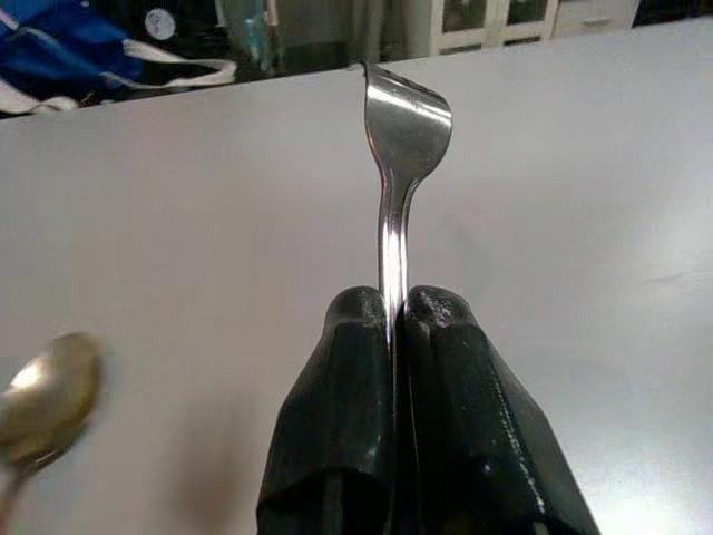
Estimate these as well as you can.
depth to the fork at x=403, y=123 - 4.7 inches.
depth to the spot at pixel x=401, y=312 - 3.8 inches.
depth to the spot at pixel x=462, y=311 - 3.3 inches.
